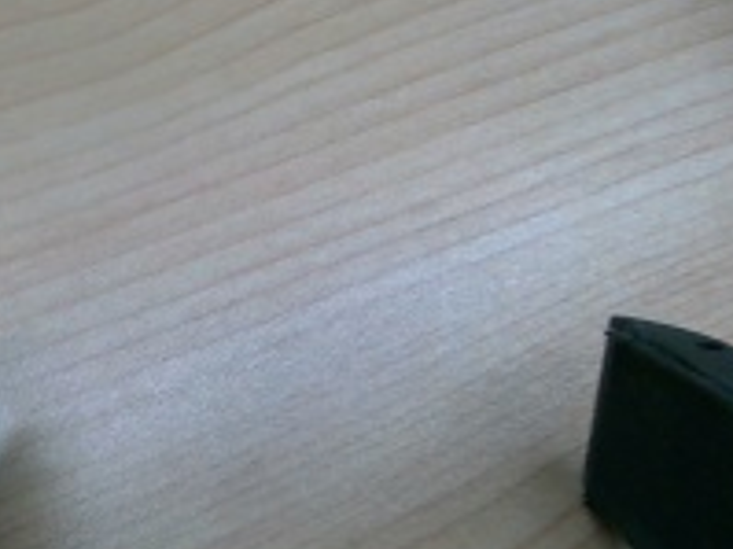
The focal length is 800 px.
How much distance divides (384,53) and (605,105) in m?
0.038

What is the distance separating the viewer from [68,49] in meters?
0.136

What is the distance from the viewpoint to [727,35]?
16.0cm

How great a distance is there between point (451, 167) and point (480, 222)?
1.1 cm

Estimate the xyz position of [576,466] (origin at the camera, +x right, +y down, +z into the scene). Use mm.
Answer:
(27, 25, 111)

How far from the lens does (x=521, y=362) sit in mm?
117

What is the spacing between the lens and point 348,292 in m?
0.119

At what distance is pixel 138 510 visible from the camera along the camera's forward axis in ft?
0.319

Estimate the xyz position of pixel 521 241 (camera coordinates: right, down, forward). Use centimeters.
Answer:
(2.3, -0.5, 12.9)

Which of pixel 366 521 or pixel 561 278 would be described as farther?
pixel 561 278

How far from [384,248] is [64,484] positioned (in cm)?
5.8

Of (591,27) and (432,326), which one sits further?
(591,27)

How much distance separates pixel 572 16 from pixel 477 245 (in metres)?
0.056

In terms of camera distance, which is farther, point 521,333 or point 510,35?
point 510,35

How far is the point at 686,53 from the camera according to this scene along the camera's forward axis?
156 millimetres

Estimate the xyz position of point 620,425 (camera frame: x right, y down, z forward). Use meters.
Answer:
(0.026, 0.016, 0.090)

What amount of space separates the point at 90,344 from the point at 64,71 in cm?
5.3

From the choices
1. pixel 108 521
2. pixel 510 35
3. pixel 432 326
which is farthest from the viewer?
pixel 510 35

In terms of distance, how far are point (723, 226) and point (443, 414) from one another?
5.6cm

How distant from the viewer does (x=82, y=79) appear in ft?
0.436

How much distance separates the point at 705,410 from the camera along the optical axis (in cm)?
7.9

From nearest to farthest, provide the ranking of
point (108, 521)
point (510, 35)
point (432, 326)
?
point (108, 521) → point (432, 326) → point (510, 35)

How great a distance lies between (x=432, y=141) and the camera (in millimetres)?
136
